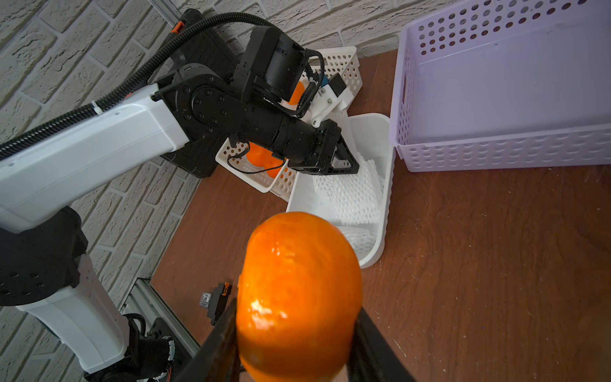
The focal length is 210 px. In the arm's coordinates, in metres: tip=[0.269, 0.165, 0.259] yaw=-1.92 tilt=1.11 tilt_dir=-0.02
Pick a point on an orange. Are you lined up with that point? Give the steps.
Orange: at (300, 293)
Spot straight below the gripper: (296, 309)
Gap right in the picture: about 0.020 m
Gap up in the picture: about 0.002 m
Picture right, in the arm's axes = (cos(yaw), sin(yaw)) = (cos(-1.92), sin(-1.92)) = (-0.342, -0.940)
Picture up, in the arm's axes = (-sin(yaw), cos(yaw)) = (0.940, -0.342)
Move = gap right * picture right + gap up * picture up = 0.020 * (-0.342, -0.940) + 0.002 * (0.940, -0.342) = (-0.005, -0.019) m
Goal = tip + move = (0.269, 0.165) + (-0.005, -0.019) = (0.264, 0.146) m
Distance to move = sqrt((-0.005)^2 + (-0.019)^2) = 0.01965 m
Lined up (within 0.02 m)? 0.01965 < 0.02, so yes
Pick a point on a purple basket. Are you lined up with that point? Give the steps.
Purple basket: at (501, 92)
Spot straight below the gripper: (296, 309)
Gap right in the picture: about 0.206 m
Gap up in the picture: about 0.277 m
Picture right, in the arm's axes = (cos(yaw), sin(yaw)) = (cos(-1.92), sin(-1.92)) = (-0.342, -0.940)
Picture up, in the arm's axes = (-sin(yaw), cos(yaw)) = (0.940, -0.342)
Move = gap right * picture right + gap up * picture up = 0.206 * (-0.342, -0.940) + 0.277 * (0.940, -0.342) = (0.190, -0.288) m
Goal = tip + move = (0.269, 0.165) + (0.190, -0.288) = (0.459, -0.123) m
Distance to move = sqrt(0.190^2 + (-0.288)^2) = 0.345 m
Lined up (within 0.02 m)? 0.345 >= 0.02, so no
